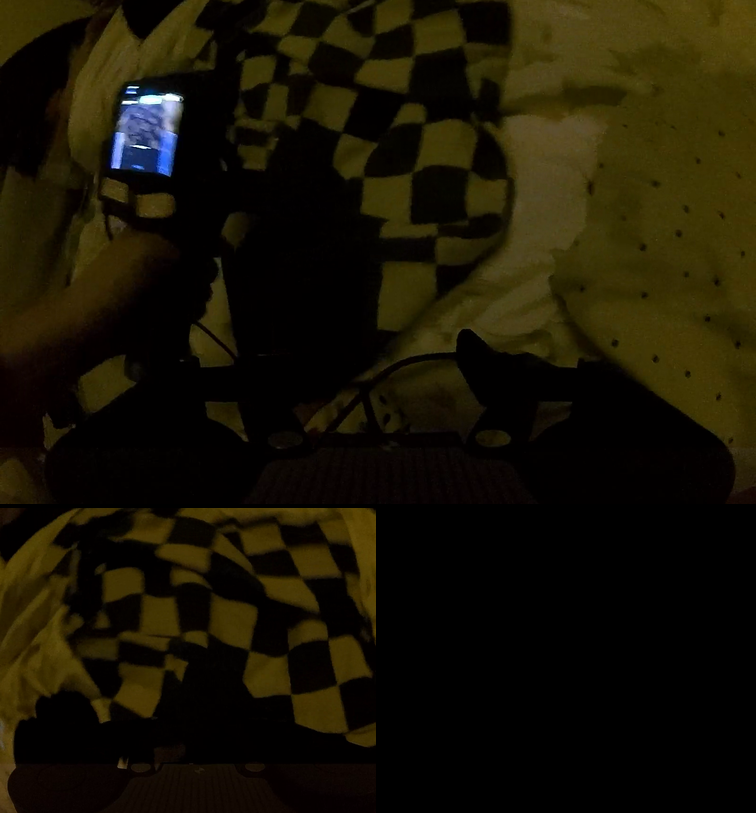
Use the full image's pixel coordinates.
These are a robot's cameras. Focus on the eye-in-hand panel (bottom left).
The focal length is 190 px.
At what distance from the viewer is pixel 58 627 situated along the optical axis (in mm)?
235

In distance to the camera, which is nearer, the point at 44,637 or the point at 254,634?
the point at 254,634

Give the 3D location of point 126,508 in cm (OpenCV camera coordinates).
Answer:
(-10.3, -24.6, 23.2)

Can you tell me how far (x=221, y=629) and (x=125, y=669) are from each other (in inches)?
4.31

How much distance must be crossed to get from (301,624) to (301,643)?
20mm

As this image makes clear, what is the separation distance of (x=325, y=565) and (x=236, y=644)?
0.147 meters

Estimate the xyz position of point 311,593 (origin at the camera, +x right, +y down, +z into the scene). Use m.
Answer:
(0.130, -0.070, 0.166)

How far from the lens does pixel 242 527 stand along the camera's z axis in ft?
0.671

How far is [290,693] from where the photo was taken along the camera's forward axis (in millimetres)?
158

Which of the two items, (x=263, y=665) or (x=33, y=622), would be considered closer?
(x=263, y=665)

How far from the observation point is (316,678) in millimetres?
151

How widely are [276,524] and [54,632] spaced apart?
34.9cm

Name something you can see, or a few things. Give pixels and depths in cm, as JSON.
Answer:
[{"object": "black-and-cream checkered fleece garment", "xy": [216, 612], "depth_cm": 19.0}]

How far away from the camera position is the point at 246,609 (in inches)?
7.26

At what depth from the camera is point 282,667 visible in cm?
16.5

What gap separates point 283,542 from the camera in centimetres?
18.3

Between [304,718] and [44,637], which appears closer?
[304,718]

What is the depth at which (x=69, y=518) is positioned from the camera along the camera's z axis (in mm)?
233
